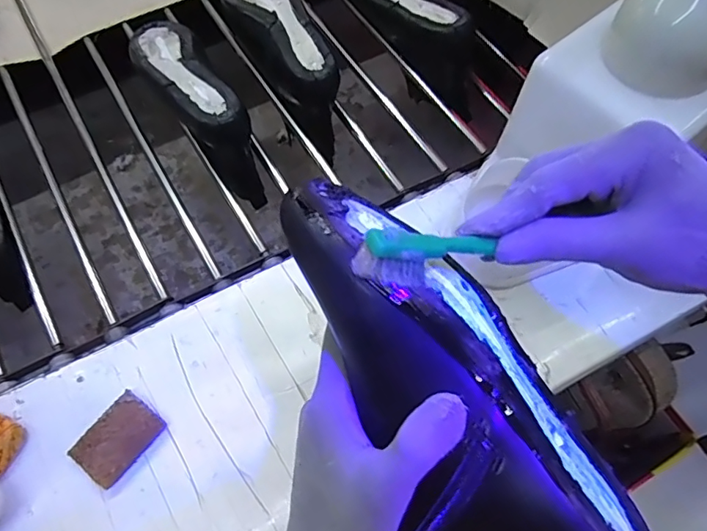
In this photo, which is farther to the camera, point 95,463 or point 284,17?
point 284,17

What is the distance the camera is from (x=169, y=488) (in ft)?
1.374

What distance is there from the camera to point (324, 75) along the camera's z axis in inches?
23.22

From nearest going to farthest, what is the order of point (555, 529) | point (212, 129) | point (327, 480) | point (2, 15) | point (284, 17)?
point (555, 529) < point (327, 480) < point (212, 129) < point (284, 17) < point (2, 15)

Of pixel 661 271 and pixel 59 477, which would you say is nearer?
pixel 661 271

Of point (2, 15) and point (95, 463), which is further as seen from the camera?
point (2, 15)

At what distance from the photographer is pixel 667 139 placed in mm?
226

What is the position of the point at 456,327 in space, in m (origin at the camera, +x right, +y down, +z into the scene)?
(0.047, 0.028, 0.236)

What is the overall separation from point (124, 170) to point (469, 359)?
0.734 meters

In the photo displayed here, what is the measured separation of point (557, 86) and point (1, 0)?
0.791 m

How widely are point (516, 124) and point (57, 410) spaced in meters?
0.491

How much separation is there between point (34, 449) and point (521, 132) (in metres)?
0.518

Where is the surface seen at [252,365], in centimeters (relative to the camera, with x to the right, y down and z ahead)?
(-9.4, 9.3, 46.9)

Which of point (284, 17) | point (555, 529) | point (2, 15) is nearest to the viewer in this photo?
point (555, 529)

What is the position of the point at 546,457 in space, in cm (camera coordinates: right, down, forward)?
(8.4, 8.4, 22.3)

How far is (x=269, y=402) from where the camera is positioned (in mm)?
453

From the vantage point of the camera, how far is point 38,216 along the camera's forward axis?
776 millimetres

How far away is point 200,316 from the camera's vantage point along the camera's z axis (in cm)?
48.7

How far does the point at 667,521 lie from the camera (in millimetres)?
916

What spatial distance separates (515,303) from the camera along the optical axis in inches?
19.73

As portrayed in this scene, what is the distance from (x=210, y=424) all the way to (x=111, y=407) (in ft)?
0.288

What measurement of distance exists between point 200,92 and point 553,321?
1.462 ft

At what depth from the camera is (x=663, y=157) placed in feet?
0.740
